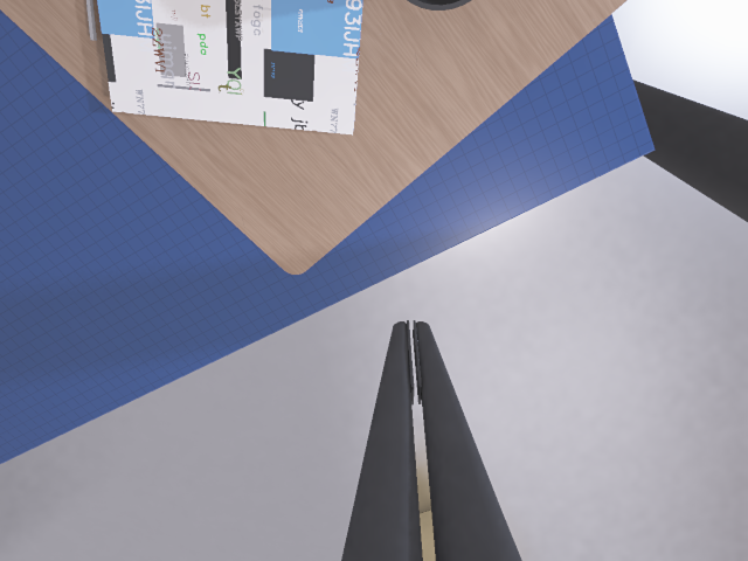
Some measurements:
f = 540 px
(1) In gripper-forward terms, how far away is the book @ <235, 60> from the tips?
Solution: The book @ <235, 60>: 13.0 inches.
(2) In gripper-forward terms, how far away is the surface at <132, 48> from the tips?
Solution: The surface at <132, 48>: 13.1 inches.
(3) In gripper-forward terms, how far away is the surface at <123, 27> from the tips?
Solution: The surface at <123, 27>: 13.1 inches.
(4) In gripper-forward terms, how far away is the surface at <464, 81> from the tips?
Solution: The surface at <464, 81>: 13.5 inches.
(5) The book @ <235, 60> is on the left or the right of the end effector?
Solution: Left, as far as I can tell.
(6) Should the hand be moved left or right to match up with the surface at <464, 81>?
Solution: Right, no doubt.
